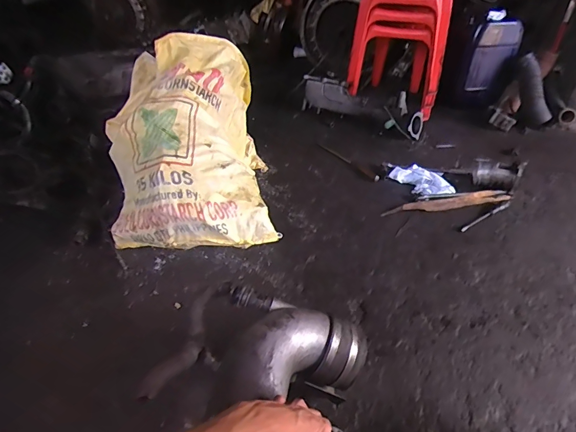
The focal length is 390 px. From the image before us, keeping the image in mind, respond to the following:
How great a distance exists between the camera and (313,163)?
1.611 meters

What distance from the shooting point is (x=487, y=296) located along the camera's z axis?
1.021 metres

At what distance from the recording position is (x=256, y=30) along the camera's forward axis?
8.510ft

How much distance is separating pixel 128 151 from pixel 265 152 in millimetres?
676

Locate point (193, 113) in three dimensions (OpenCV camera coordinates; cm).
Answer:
(-28.9, -31.3, 117.3)

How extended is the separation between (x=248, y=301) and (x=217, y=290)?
0.262ft

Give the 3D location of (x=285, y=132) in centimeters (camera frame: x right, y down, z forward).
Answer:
(-1.3, -40.6, 188.2)

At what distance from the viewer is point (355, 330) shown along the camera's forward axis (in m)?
0.764

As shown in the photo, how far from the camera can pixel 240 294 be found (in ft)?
2.565

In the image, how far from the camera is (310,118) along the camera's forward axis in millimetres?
1965

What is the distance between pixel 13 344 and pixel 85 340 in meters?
0.164

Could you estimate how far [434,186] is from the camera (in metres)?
1.438

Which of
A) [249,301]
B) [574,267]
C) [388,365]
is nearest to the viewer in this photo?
[249,301]

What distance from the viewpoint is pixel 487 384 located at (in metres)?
0.822

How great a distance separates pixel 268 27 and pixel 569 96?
69.92 inches

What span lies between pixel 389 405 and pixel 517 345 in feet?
1.198

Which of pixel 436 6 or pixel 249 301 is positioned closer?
pixel 249 301

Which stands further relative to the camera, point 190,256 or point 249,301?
point 190,256

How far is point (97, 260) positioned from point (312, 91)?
1312mm

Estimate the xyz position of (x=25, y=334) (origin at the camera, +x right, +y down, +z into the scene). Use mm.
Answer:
(-675, 305, 990)

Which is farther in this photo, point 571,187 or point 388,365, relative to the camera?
point 571,187

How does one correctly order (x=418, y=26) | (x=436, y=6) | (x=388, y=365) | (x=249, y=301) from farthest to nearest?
(x=418, y=26)
(x=436, y=6)
(x=388, y=365)
(x=249, y=301)

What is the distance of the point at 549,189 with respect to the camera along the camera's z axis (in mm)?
1453
